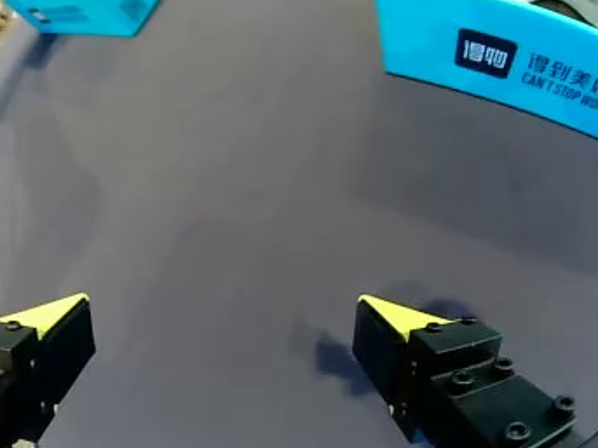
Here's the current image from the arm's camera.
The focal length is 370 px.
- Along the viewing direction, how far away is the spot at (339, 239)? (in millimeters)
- Estimated at 352mm.
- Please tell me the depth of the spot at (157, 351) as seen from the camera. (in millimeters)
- Around 367mm.
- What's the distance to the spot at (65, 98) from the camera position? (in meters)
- The depth is 0.509m.
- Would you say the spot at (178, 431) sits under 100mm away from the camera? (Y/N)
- N.
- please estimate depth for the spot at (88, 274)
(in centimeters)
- The camera is 41.3cm from the spot at (88, 274).
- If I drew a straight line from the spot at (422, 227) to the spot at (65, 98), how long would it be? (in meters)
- approx 0.584m
